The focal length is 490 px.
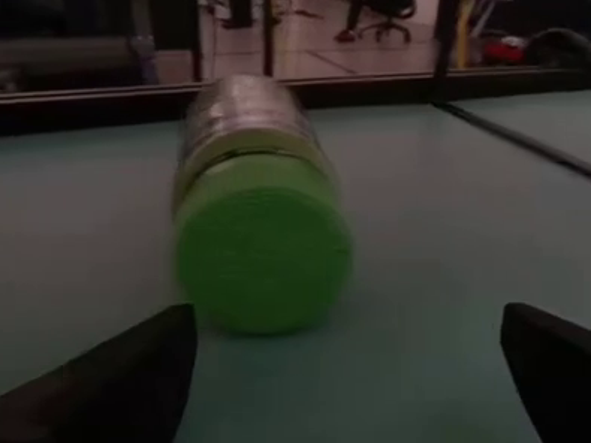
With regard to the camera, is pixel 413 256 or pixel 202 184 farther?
pixel 413 256

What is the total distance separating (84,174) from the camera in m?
0.270

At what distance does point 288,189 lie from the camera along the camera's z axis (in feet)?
0.455

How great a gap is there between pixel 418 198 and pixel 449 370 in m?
0.118

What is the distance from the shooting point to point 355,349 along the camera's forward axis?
155 mm

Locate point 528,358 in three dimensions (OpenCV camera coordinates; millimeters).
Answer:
(46, 27, 93)

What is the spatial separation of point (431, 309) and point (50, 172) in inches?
8.59

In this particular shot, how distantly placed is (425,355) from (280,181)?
72 mm

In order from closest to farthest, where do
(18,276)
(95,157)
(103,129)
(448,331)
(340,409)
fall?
(340,409) → (448,331) → (18,276) → (95,157) → (103,129)

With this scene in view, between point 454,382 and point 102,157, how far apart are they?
9.20 inches

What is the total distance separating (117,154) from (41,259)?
111 mm

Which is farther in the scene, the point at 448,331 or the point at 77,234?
the point at 77,234

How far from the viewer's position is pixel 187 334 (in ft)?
0.327

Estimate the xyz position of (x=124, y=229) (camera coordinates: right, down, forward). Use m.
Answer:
(-0.077, 0.004, 0.219)

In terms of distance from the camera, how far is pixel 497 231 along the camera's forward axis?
0.721 ft

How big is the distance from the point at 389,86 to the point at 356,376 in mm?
299

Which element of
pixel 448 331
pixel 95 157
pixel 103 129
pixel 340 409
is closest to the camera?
pixel 340 409

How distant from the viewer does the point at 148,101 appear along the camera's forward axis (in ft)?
1.125

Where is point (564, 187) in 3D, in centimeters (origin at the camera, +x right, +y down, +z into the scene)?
(14.5, -1.8, 25.8)

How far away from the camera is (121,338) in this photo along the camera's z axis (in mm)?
85

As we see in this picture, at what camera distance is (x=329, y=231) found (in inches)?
5.59

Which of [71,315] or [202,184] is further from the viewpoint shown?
[71,315]

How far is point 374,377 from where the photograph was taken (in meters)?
0.145
